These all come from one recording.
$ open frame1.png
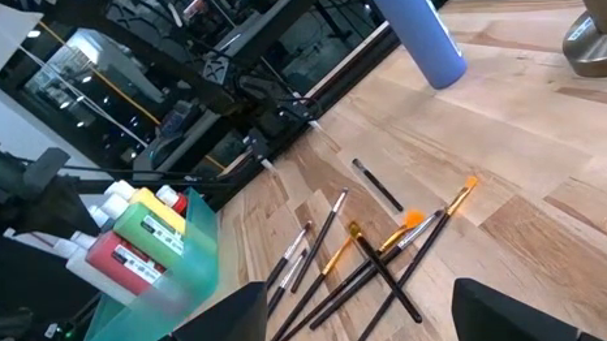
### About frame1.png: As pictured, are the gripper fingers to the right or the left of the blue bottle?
left

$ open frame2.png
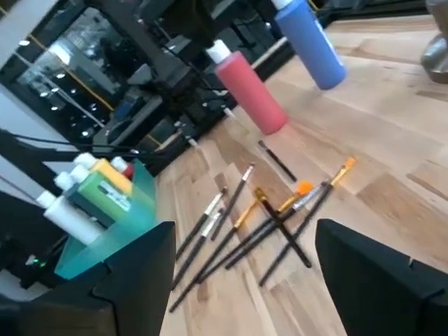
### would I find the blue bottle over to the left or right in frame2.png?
right

